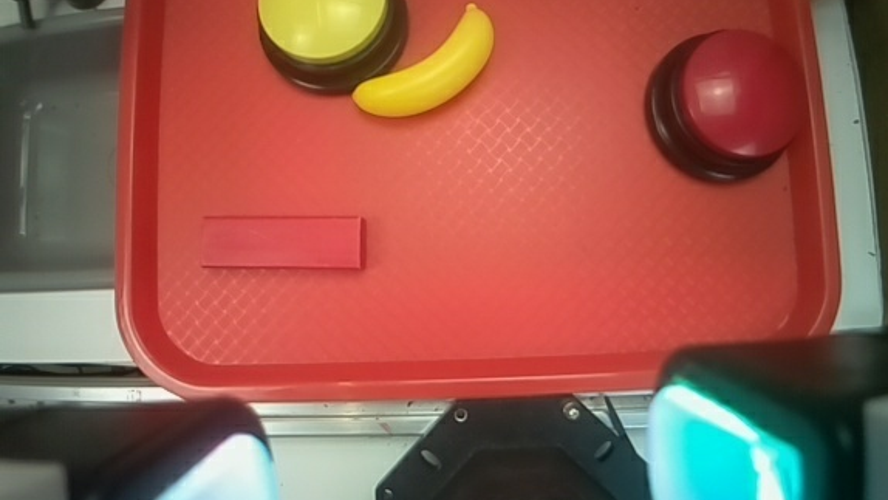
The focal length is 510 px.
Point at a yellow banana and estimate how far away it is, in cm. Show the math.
Pixel: (430, 67)
Edge pixels: (374, 115), (492, 28)
Size in the image = sqrt((492 - 374)^2 + (115 - 28)^2) = 147 px
Actual size ≈ 8.5 cm
Depth = focal length * actual size / size in the image = 510 * 8.5 / 147 = 29.5 cm
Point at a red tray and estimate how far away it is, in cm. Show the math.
Pixel: (509, 318)
Edge pixels: (120, 153), (825, 124)
Size in the image = sqrt((825 - 120)^2 + (153 - 124)^2) = 706 px
Actual size ≈ 41.0 cm
Depth = focal length * actual size / size in the image = 510 * 41.0 / 706 = 29.6 cm
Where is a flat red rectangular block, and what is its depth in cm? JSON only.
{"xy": [285, 242], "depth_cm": 28.2}
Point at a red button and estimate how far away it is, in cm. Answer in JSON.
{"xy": [727, 102], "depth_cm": 27.2}
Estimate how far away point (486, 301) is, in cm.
29.1
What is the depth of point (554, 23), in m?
0.30
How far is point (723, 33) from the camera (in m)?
0.28
